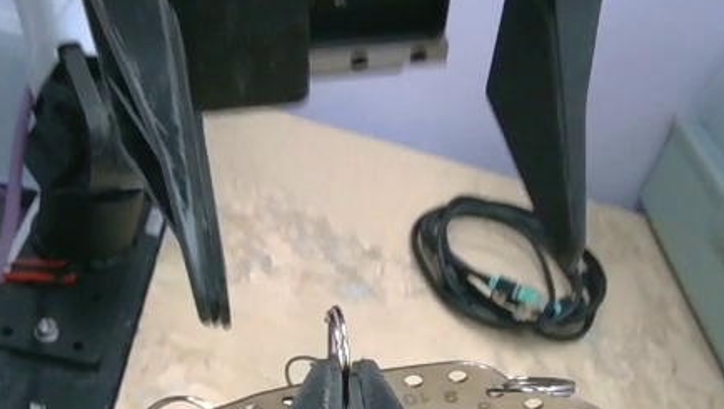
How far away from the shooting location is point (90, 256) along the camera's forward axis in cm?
46.0

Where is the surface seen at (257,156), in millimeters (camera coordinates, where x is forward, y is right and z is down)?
(650, -94, -43)

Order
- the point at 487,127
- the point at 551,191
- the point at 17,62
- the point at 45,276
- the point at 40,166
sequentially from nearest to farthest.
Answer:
the point at 551,191 < the point at 40,166 < the point at 45,276 < the point at 17,62 < the point at 487,127

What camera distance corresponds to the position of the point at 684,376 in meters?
0.611

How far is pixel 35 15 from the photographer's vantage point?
402 millimetres

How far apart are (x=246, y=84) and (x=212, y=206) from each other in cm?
5.8

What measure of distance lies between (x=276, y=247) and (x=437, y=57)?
343 mm

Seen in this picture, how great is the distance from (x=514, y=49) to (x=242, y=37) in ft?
0.257

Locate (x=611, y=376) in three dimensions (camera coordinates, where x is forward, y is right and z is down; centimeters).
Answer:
(57.8, 19.9, 13.7)

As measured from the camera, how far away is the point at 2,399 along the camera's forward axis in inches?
15.17

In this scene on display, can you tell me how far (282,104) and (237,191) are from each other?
1.242 ft

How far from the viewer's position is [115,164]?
1.313ft

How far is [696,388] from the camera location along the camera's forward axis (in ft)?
1.974

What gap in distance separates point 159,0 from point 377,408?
110 millimetres

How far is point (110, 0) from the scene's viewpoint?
0.544 ft

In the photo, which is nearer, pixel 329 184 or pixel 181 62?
pixel 181 62

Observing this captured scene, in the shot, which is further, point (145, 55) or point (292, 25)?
point (292, 25)

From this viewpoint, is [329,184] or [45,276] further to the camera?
[329,184]

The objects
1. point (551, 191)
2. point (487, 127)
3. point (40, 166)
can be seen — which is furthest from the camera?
point (487, 127)

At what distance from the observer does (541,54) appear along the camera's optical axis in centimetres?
19.2

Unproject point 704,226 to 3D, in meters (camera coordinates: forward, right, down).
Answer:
(0.686, 0.324, 0.020)

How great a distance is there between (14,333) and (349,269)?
0.250 metres

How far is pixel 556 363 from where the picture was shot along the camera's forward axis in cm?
56.8
